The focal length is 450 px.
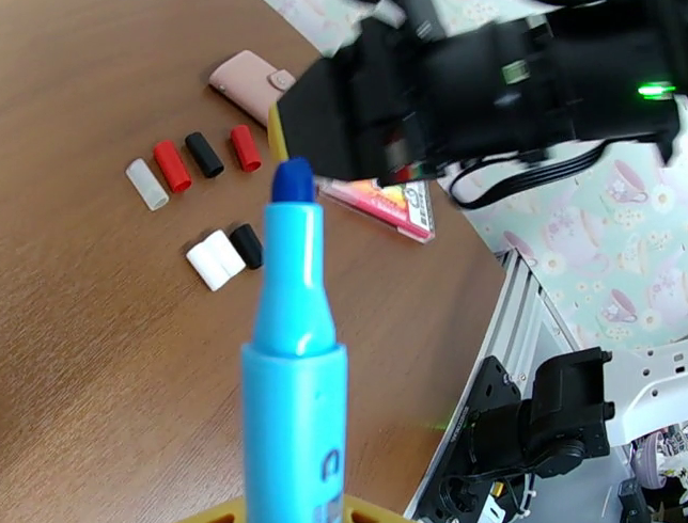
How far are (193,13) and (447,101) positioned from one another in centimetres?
38.6

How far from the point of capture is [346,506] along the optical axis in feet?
0.258

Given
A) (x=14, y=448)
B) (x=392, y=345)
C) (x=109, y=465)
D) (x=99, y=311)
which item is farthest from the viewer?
(x=392, y=345)

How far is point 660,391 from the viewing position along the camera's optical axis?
0.812 ft

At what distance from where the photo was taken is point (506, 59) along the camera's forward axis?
0.147m

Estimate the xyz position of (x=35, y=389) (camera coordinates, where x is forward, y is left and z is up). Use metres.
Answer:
(0.195, 0.167, -0.068)

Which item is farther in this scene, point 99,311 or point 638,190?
point 638,190

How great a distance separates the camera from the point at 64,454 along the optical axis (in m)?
0.190

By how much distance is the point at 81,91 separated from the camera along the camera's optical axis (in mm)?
292

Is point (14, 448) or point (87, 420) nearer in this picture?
point (14, 448)

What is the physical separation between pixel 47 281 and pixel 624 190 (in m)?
0.611

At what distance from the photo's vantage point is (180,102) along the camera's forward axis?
348mm

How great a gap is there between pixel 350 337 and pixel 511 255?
33.7 cm

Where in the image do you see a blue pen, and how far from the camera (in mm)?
(296, 375), 51 mm

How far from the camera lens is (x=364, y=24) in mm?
156

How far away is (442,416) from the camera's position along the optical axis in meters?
0.376

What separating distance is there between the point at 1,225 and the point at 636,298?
71.6cm

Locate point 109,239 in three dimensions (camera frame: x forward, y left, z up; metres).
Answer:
(0.261, 0.150, 0.016)
